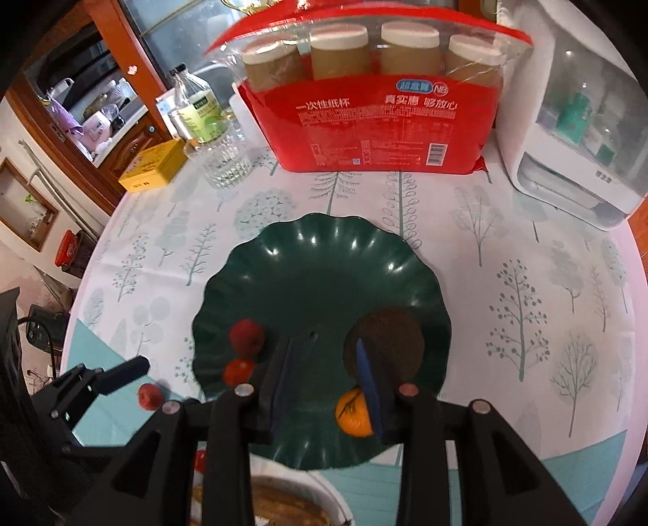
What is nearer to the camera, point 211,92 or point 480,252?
point 480,252

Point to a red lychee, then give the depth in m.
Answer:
[247,338], 0.205 m

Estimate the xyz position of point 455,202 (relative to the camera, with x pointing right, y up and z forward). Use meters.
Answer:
(0.158, 0.093, 0.261)

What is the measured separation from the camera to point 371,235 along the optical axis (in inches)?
9.24

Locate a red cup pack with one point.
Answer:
[381, 121]

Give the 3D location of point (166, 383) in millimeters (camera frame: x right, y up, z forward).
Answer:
(-190, -126, 233)

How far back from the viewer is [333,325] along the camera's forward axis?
0.727 ft

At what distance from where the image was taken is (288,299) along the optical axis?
24.0cm

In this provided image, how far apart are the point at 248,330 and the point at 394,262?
146 mm

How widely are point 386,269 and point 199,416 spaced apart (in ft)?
0.642

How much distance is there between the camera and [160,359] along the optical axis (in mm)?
246

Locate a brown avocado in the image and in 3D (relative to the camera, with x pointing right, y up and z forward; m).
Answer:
(385,332), at (0.040, -0.036, 0.159)

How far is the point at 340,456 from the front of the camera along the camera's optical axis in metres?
0.162

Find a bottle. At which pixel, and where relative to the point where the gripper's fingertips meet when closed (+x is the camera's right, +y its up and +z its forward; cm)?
(199,109), offset (-22.4, 33.6, 19.2)

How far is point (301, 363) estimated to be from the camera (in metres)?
0.214

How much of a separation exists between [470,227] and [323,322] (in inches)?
7.68

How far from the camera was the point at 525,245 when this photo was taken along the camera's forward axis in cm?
22.0

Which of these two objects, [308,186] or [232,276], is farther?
[308,186]

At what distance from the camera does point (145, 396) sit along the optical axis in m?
0.202

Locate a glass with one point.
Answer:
[227,162]

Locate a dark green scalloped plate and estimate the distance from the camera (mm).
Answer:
(324, 259), 247 mm

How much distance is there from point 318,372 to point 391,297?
0.309 feet

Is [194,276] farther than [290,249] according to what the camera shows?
Yes
